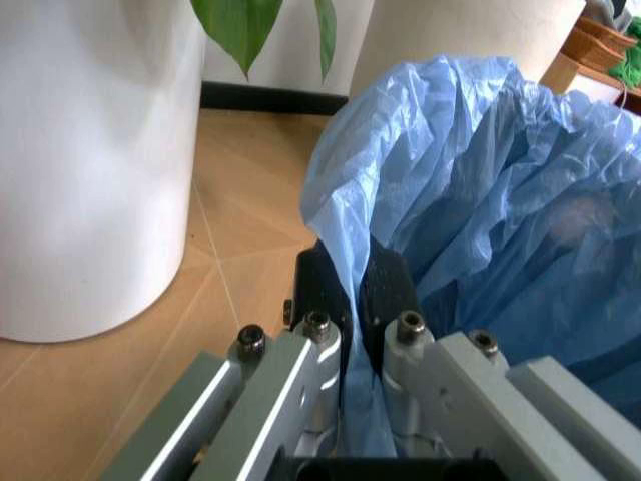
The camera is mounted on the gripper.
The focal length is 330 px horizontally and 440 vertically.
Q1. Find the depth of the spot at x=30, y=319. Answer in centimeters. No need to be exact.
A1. 42 centimeters

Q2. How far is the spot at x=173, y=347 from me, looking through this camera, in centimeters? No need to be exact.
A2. 51 centimeters

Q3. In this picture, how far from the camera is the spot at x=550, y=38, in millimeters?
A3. 609 millimeters

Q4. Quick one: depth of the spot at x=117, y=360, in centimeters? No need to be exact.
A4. 47 centimeters

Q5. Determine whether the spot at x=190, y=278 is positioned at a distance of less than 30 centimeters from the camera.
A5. nope

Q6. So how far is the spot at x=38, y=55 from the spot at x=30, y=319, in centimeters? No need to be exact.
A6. 28 centimeters

